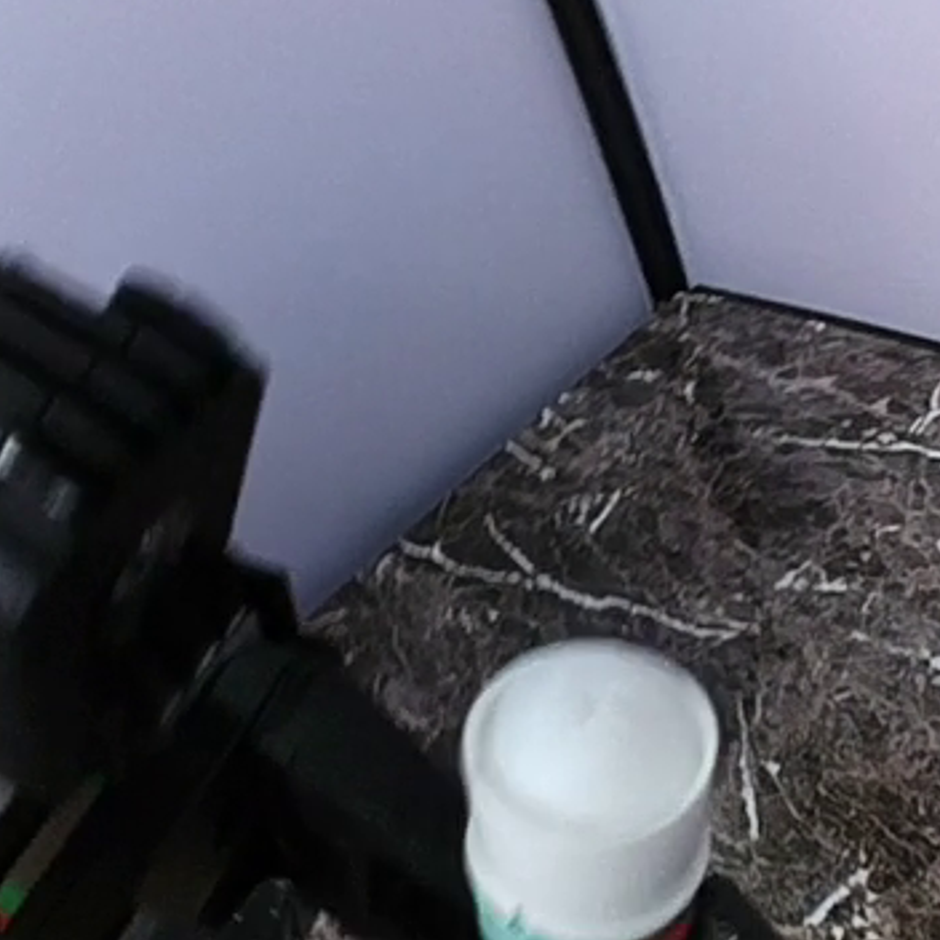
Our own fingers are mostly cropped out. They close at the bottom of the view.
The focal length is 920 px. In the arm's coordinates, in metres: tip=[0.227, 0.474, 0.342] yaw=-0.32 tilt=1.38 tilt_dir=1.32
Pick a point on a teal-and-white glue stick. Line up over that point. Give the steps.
Teal-and-white glue stick: pixel (588, 741)
Where the gripper would land: below the image
Offset right in the image ~ 0.020 m
Offset up in the image ~ 0.001 m
Image right, in the arm's axes = (cos(yaw), sin(yaw)) = (cos(-0.32), sin(-0.32)) = (0.949, -0.315)
Image up, in the arm's axes = (-sin(yaw), cos(yaw)) = (0.315, 0.949)
Move = offset right * image right + offset up * image up = 0.020 * (0.949, -0.315) + 0.001 * (0.315, 0.949) = (0.019, -0.005) m
New position = tip + move = (0.227, 0.474) + (0.019, -0.005) = (0.246, 0.469) m
Length of the move = sqrt(0.019**2 + (-0.005)**2) = 0.01965 m
Lined up before moving (within 0.02 m)? 0.01965 < 0.02, so yes
